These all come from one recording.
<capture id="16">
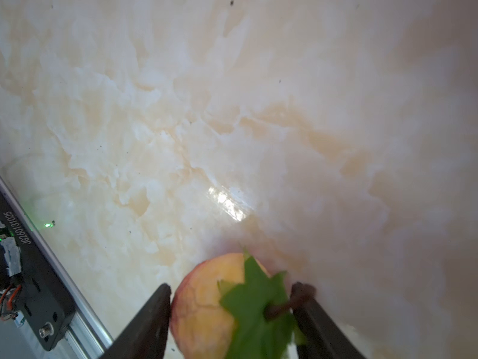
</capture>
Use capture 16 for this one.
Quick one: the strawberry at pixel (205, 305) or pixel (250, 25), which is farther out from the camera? pixel (250, 25)
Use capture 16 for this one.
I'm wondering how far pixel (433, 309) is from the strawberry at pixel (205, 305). 9.1cm
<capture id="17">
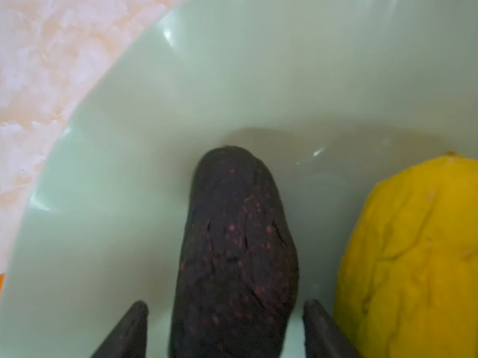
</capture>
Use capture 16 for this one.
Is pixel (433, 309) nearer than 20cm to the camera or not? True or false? true
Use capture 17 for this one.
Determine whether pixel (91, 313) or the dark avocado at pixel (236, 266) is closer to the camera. the dark avocado at pixel (236, 266)
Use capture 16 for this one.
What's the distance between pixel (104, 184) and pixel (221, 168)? 9.8cm
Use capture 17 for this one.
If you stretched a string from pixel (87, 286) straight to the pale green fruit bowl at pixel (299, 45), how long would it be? 11.6cm
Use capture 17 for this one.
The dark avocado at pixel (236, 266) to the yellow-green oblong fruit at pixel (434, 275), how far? 5.7cm
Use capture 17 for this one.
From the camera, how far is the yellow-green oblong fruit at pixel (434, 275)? 8.3cm
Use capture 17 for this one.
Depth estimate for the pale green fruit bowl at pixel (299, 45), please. 9.1cm
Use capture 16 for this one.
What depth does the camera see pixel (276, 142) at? 9.8cm
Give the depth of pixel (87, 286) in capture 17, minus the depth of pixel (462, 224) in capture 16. 2.8cm
